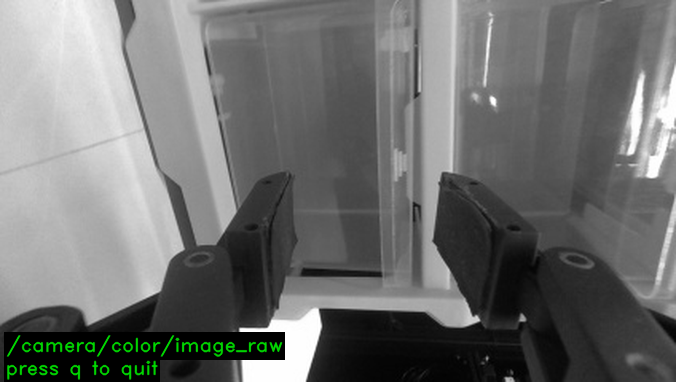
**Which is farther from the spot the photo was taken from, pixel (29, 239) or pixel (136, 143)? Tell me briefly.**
It's pixel (136, 143).

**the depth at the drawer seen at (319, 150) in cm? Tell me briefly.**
It's roughly 13.9 centimeters from the lens.

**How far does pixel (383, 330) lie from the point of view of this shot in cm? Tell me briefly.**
Somewhere near 117.1 centimeters.

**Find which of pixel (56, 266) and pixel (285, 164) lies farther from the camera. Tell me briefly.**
That's pixel (285, 164).

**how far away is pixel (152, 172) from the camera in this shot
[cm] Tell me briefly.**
Estimated at 13.8 centimeters.

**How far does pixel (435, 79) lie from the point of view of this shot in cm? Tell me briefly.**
Maybe 12.0 centimeters.

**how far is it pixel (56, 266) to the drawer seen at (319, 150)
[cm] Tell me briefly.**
Estimated: 9.3 centimeters.

